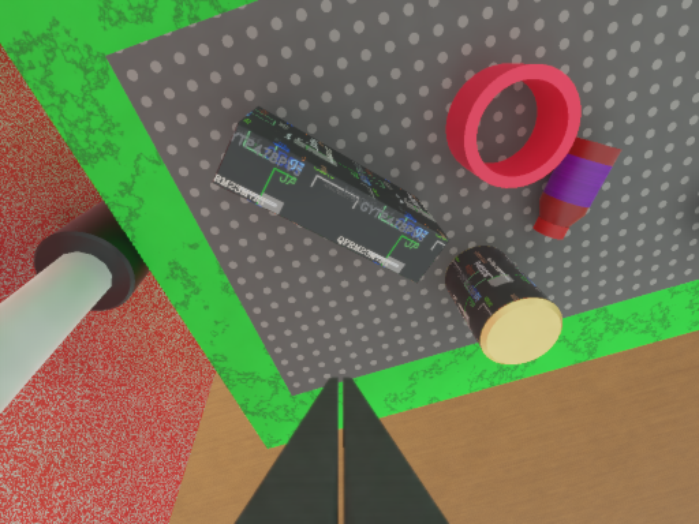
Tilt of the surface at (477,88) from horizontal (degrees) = 89
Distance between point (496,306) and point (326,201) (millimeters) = 174
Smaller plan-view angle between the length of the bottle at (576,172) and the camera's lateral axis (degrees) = 76
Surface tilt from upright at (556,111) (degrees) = 0
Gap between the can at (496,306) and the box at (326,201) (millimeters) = 74
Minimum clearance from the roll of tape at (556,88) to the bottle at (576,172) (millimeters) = 18
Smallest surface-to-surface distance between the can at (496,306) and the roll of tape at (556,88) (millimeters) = 77
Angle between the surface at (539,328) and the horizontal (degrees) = 0
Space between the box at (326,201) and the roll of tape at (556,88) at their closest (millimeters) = 51
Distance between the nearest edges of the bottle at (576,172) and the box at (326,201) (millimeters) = 119
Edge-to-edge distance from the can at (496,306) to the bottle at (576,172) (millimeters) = 38
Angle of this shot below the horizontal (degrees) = 61
